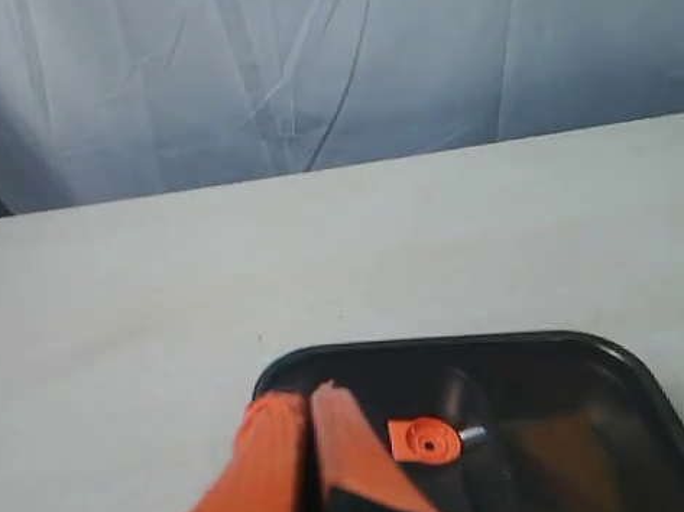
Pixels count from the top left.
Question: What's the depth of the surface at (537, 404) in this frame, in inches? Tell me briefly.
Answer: The z-distance from the camera to the surface at (537, 404) is 16.8 inches.

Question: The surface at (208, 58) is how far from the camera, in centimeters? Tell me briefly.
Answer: The surface at (208, 58) appears at a camera distance of 68.4 centimeters.

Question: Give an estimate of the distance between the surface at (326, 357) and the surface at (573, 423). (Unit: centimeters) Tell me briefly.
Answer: The estimated distance from the surface at (573, 423) to the surface at (326, 357) is 14.4 centimeters.

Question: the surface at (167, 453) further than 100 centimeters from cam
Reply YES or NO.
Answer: NO

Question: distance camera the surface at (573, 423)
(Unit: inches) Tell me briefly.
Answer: The range from the camera to the surface at (573, 423) is 16.3 inches.

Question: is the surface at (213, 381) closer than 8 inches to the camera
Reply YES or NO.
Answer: NO

